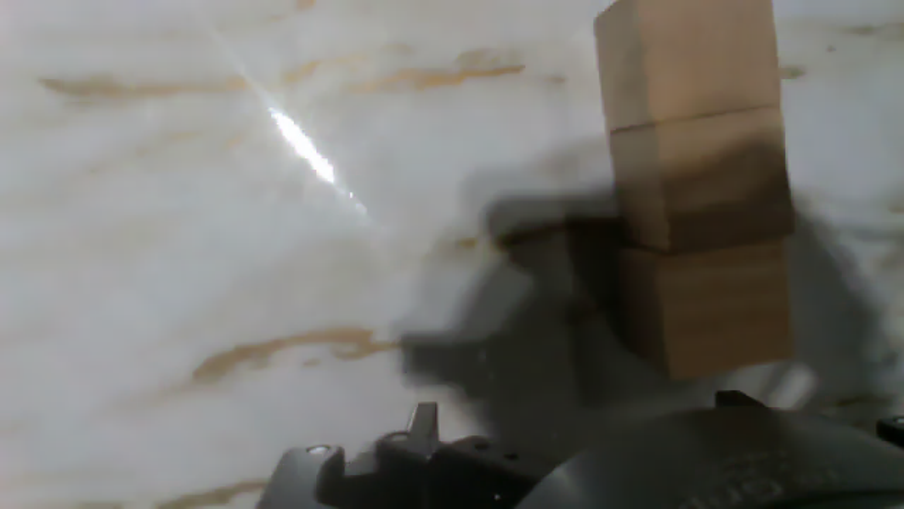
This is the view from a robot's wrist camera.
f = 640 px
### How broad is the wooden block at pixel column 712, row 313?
73 mm.

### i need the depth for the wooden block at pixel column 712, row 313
279 mm.

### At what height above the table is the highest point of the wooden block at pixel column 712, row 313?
52 mm.

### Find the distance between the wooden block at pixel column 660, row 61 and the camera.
260 mm.

